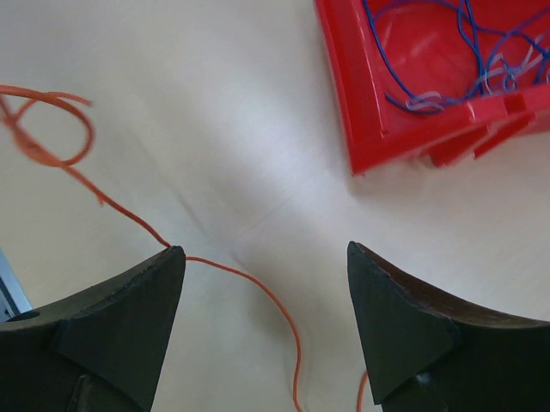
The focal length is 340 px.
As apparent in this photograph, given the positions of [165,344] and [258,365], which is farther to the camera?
[258,365]

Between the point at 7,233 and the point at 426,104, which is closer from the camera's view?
the point at 426,104

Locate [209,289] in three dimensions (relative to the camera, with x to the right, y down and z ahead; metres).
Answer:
(-0.041, 0.050, 0.208)

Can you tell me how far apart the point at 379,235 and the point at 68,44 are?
0.262 metres

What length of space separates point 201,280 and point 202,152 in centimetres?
8.2

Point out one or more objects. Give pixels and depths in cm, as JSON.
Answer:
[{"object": "red bin", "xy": [339, 86], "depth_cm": 19.2}]

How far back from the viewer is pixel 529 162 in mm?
194

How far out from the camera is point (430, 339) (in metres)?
0.069

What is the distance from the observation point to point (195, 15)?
0.240m

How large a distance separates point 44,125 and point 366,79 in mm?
226

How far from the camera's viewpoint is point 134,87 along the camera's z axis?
0.779 ft

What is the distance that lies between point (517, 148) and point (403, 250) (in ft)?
0.294

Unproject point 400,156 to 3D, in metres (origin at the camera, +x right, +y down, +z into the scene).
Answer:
(0.058, -0.025, 0.160)

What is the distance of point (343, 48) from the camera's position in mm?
186

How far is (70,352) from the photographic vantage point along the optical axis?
6.7 cm

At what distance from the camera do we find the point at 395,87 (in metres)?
0.208

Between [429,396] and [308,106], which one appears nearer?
[429,396]

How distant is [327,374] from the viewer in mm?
191
